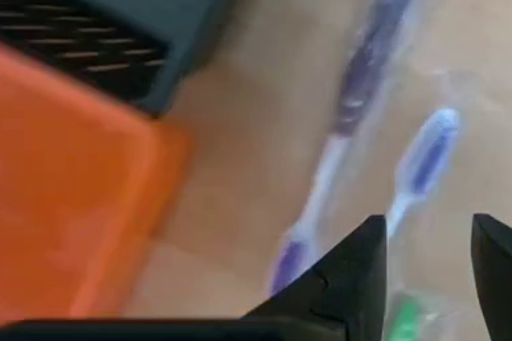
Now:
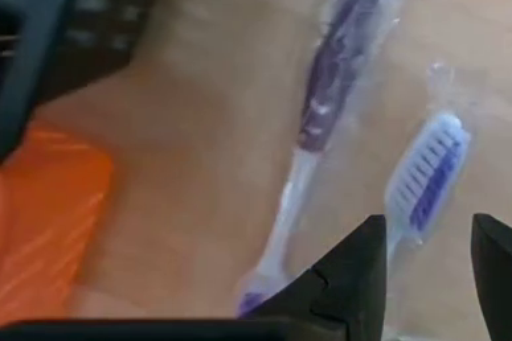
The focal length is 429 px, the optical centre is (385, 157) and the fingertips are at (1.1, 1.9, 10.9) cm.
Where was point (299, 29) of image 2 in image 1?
[338, 42]
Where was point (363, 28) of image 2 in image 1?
[388, 42]
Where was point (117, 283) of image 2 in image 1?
[184, 237]
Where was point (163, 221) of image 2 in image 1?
[224, 187]
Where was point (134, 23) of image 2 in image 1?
[214, 34]
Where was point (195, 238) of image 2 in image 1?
[248, 202]
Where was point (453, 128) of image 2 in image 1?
[450, 120]
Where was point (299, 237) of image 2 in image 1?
[330, 202]
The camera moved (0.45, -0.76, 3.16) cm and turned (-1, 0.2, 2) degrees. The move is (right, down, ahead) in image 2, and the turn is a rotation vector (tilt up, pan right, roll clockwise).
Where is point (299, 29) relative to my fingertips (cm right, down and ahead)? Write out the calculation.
Same point in image 1: (338, 42)
Lens distortion: small
Corrected for the turn = (338, 42) rotated by (1, -0.2, -2) degrees = (332, 36)
Shift in x = 332 − 299 = 33 px
Pixels from centre = 332 − 385 = -53 px
Depth = (focal length × move right − pixels from centre × move ahead) / shift = (429 × 0.45 − (-53) × 3.16) / 33 = (193.05 − (-167.48)) / 33 = 360.53 / 33 = 10.9 cm
Right of the camera = (x − centre x) × depth / focal length = (299 − 385) × 10.9 / 429 = -2.2 cm
Down from the camera = (y − centre y) × depth / focal length = (29 − 157) × 10.9 / 429 = -3.3 cm
From the fingertips = (right, down, depth) − fingertips = (-2.2, -3.3, 10.9) − (1.1, 1.9, 10.9) = (-3.3, -5.2, 0.0) cm
Between the fingers? no
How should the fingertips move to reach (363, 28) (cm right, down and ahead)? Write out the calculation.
Same point in image 1: (388, 42)
Lens distortion: small
Corrected for the turn = (388, 42) rotated by (1, -0.2, -2) degrees = (382, 34)
Shift in x = 382 − 363 = 19 px
Pixels from centre = 382 − 385 = -3 px
Depth = (focal length × move right − pixels from centre × move ahead) / shift = (429 × 0.45 − (-3) × 3.16) / 19 = (193.05 − (-9.48)) / 19 = 202.53 / 19 = 10.7 cm
Right of the camera = (x − centre x) × depth / focal length = (363 − 385) × 10.7 / 429 = -0.5 cm
Down from the camera = (y − centre y) × depth / focal length = (28 − 157) × 10.7 / 429 = -3.2 cm
From the fingertips = (right, down, depth) − fingertips = (-0.5, -3.2, 10.7) − (1.1, 1.9, 10.9) = (-1.6, -5.1, -0.2) cm
Between the fingers? no
